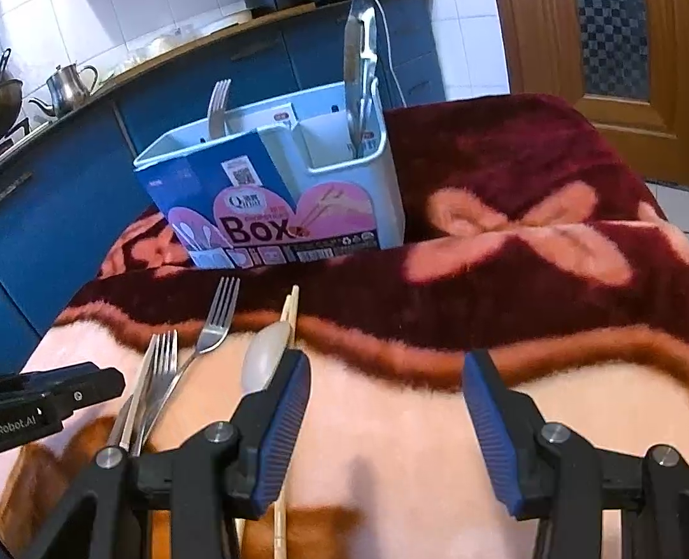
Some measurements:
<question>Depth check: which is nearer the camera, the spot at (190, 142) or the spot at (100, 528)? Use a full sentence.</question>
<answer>Between the spot at (100, 528) and the spot at (190, 142), the nearer to the camera turns out to be the spot at (100, 528).</answer>
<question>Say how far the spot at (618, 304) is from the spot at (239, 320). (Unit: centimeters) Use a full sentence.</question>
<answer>The distance separating the spot at (618, 304) and the spot at (239, 320) is roughly 23.2 centimeters.</answer>
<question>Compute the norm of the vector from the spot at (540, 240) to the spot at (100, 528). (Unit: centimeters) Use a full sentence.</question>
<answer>The spot at (540, 240) and the spot at (100, 528) sit about 25.2 centimeters from each other.</answer>
